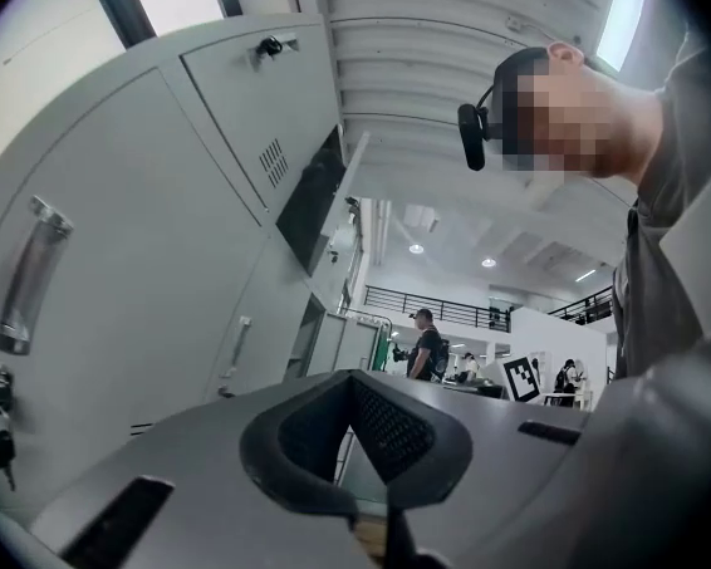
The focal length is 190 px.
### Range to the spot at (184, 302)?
17 cm.

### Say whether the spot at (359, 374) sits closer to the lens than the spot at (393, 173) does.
Yes.

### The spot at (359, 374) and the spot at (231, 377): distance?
30 cm.

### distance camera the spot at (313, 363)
75 cm.

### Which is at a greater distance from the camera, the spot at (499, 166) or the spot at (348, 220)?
The spot at (499, 166).

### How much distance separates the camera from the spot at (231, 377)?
28 cm.

